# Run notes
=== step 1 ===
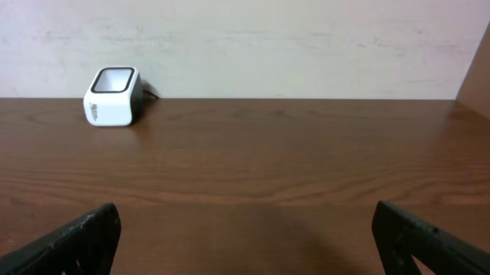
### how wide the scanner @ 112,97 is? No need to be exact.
about 11 cm

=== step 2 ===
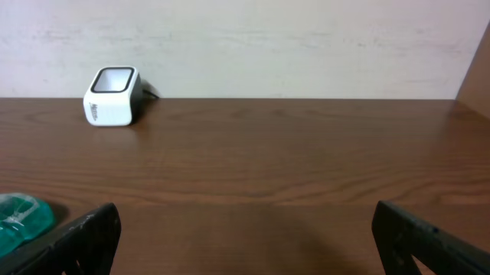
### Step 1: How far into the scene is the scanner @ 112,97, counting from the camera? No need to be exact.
about 46 cm

